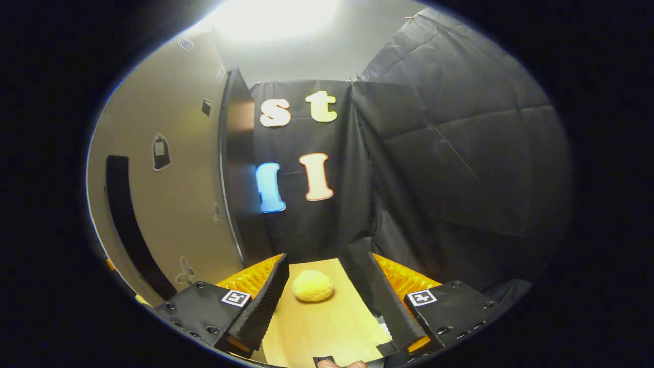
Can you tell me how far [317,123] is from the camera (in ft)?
3.02

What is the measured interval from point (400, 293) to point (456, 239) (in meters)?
0.52

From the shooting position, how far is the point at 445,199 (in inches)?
17.27

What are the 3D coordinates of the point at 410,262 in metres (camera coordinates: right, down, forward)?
(0.397, 0.410, 0.648)

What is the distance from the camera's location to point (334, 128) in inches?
37.40

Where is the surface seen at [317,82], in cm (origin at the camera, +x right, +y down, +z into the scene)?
(-7.6, -84.3, 92.6)

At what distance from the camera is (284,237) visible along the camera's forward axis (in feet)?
2.84

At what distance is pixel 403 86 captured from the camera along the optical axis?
1.604ft

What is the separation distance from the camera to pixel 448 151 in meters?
0.39

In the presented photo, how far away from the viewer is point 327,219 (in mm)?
956

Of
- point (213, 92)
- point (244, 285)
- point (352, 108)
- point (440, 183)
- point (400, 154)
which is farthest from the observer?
point (352, 108)

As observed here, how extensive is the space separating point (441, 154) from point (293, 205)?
75.6 cm

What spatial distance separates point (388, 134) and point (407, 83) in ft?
0.95

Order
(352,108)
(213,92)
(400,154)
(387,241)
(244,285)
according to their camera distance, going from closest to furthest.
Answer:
(244,285) → (213,92) → (400,154) → (387,241) → (352,108)

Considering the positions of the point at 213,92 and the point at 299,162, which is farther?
the point at 299,162

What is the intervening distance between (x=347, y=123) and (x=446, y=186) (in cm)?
75.7

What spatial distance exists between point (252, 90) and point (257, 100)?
4.73 inches

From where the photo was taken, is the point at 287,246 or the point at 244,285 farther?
the point at 287,246

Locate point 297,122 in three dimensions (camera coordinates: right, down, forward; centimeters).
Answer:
(-18.2, -44.2, 88.6)

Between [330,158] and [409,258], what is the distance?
2.489ft

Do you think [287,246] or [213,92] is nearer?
[213,92]

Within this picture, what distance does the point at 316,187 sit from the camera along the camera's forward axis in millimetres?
926

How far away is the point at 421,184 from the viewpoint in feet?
1.78
